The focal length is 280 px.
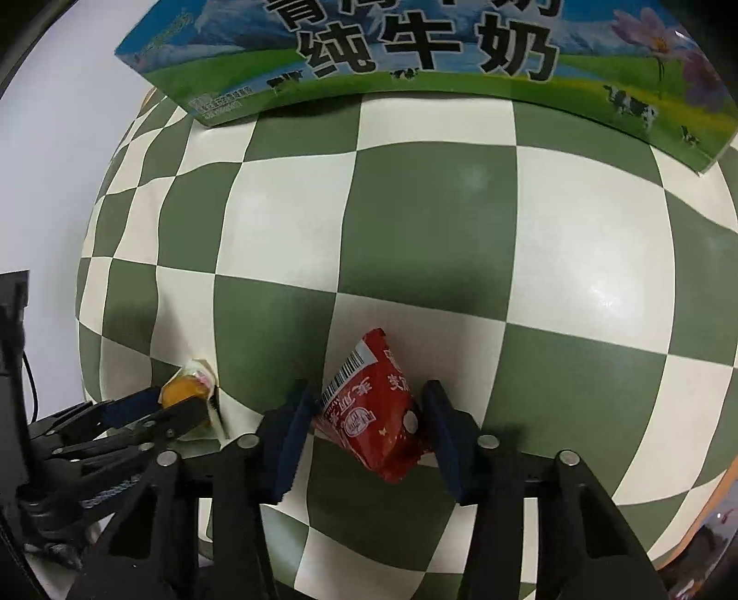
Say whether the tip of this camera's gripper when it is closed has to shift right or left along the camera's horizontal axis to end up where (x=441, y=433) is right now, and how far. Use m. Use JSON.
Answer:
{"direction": "right", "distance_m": 0.023}

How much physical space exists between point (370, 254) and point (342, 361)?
0.051 m

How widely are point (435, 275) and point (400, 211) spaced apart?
3.3 centimetres

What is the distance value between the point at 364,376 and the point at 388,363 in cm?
1.1

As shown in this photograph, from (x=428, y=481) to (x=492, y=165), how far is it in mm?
148

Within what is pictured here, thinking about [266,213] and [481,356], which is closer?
[481,356]

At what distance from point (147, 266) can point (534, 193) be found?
0.271 meters

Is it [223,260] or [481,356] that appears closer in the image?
[481,356]

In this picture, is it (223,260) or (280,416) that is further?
(223,260)

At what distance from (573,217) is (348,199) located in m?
0.105

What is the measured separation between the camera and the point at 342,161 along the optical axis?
0.439 feet

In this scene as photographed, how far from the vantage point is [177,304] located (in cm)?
17.3

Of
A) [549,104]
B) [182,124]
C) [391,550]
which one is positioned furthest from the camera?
[182,124]

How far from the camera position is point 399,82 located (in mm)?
107

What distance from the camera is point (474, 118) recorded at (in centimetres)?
10.4

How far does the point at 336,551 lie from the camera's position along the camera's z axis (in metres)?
0.134

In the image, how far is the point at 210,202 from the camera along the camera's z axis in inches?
6.39

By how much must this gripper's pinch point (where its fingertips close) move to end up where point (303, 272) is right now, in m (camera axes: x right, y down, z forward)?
(-0.033, -0.058, 0.011)

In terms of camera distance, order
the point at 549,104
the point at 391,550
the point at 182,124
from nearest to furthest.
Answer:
the point at 549,104, the point at 391,550, the point at 182,124

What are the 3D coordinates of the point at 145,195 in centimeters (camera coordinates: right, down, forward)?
(-20.9, -11.2, 19.0)

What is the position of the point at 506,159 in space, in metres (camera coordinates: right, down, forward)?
(0.061, -0.068, 0.100)

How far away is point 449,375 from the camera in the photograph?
0.114 meters

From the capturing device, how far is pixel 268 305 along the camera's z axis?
0.148 m

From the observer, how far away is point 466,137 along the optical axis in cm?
10.7

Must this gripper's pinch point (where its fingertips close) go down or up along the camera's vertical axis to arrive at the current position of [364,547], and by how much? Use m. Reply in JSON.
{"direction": "down", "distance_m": 0.103}

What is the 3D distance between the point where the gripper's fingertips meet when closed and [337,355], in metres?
0.023

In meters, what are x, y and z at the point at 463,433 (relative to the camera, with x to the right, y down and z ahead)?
(0.030, 0.037, 0.079)
